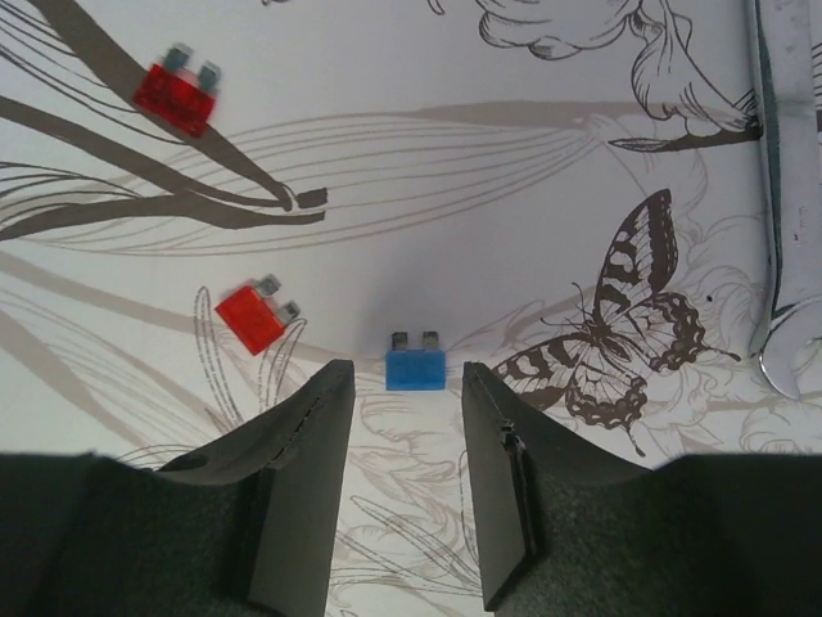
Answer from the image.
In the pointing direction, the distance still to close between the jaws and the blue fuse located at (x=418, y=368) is 0.7cm.
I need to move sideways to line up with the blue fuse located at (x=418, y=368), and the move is 0.7cm right.
